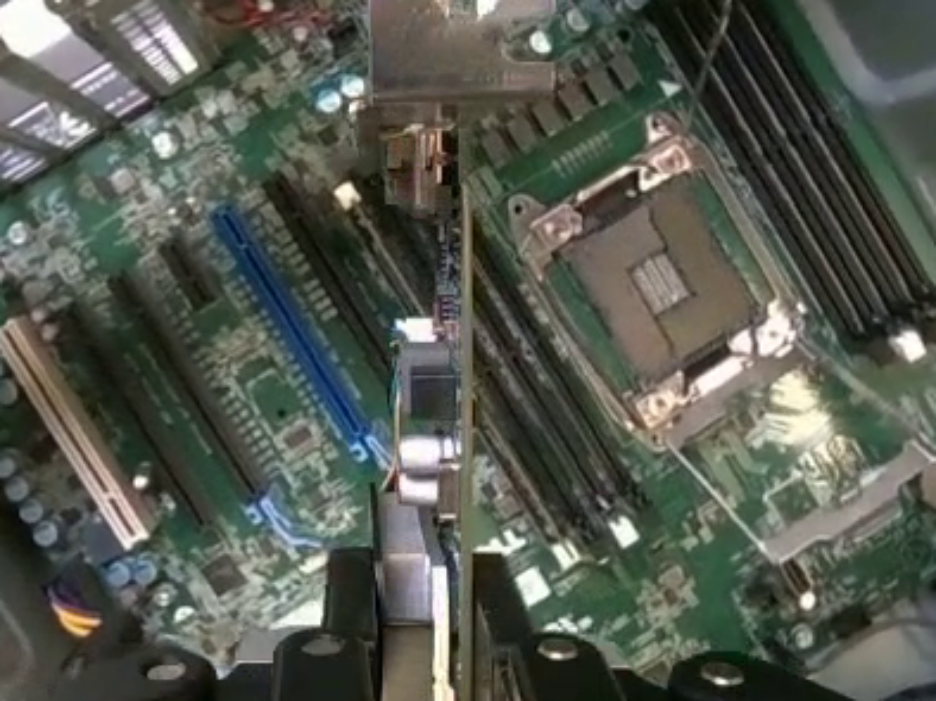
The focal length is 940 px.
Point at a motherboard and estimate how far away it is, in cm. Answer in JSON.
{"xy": [759, 424], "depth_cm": 32.3}
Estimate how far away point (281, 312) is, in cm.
31.3
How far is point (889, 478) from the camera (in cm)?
27.2
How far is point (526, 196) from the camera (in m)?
0.32
